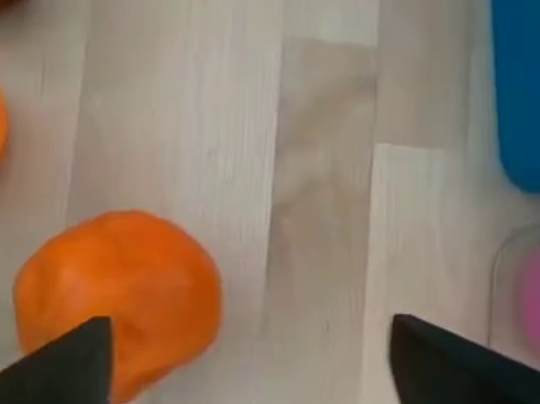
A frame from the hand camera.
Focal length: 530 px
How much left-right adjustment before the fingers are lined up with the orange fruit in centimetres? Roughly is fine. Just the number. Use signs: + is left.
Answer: 4
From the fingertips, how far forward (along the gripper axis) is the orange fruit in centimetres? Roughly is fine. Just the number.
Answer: 6
